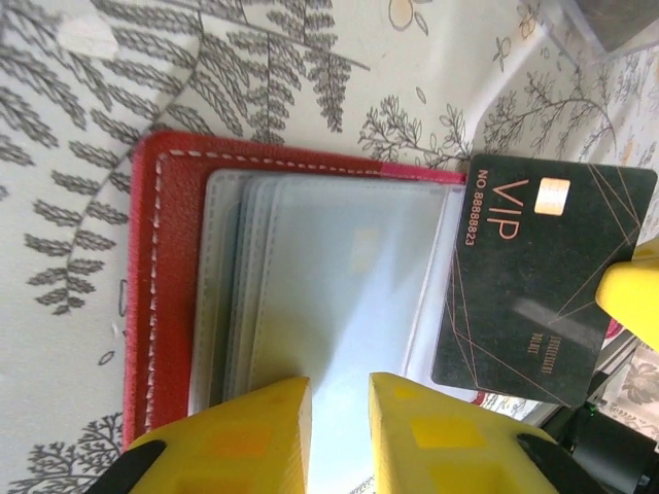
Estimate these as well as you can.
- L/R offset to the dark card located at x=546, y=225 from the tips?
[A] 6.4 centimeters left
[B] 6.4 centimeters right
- B
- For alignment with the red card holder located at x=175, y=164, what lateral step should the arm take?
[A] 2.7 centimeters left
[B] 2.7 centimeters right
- A
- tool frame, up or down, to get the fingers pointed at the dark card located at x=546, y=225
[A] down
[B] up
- B
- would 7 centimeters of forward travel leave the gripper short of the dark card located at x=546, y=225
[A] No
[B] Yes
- A
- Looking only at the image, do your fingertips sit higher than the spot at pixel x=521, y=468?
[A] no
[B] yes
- B
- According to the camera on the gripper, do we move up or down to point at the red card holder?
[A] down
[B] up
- B
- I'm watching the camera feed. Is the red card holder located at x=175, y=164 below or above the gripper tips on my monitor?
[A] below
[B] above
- B
